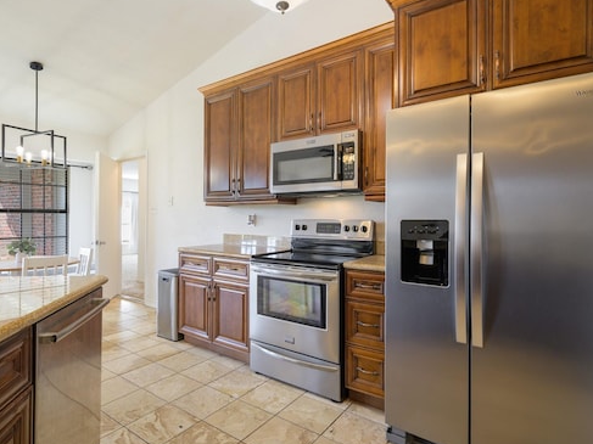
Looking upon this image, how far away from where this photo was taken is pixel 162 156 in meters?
4.43

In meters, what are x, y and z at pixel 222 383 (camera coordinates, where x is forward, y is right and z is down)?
(2.58, -0.57, 1.21)

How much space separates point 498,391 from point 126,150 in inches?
207

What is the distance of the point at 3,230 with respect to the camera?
486cm

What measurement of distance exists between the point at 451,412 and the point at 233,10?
11.9 ft

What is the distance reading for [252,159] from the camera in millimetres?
3169

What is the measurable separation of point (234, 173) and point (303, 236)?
921mm

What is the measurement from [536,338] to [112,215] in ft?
16.7

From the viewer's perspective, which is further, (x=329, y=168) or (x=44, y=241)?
(x=44, y=241)

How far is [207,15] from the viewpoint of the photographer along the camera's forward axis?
128 inches

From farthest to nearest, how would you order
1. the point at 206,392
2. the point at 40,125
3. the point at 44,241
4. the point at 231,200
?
the point at 44,241, the point at 40,125, the point at 231,200, the point at 206,392

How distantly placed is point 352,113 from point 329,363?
1809 millimetres

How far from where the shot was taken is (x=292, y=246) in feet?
10.4

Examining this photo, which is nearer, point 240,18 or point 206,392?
point 206,392

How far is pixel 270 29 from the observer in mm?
3478

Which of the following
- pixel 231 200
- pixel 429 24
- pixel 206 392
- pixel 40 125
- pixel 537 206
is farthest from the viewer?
pixel 40 125

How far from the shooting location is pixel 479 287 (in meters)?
1.71

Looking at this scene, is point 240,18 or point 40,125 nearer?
point 240,18

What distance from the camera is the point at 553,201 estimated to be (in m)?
1.60

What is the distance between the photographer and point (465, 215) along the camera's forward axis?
1728mm

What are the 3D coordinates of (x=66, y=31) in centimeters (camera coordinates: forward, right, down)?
(299, -217, -180)

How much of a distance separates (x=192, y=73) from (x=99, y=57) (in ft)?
3.44

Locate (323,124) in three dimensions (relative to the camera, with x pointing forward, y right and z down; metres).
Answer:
(2.78, 0.20, -0.79)
